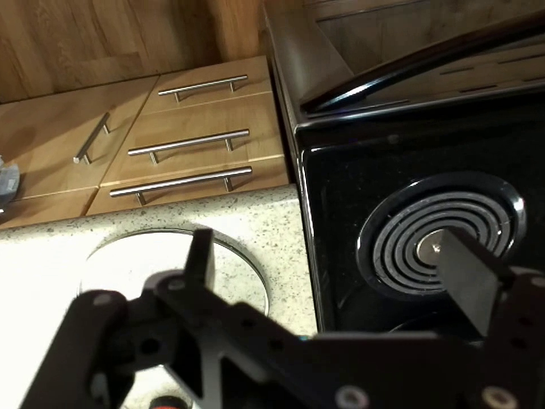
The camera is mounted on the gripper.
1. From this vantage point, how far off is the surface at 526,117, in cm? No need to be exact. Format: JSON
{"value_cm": 41}
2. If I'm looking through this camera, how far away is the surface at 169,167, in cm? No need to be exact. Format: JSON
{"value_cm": 67}
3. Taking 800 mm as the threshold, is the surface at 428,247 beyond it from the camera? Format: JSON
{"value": false}
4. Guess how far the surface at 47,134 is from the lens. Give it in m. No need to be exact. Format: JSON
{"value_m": 0.89}
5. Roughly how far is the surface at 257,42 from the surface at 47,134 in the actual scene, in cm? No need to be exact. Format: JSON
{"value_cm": 62}
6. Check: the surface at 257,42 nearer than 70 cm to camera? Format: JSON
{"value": false}
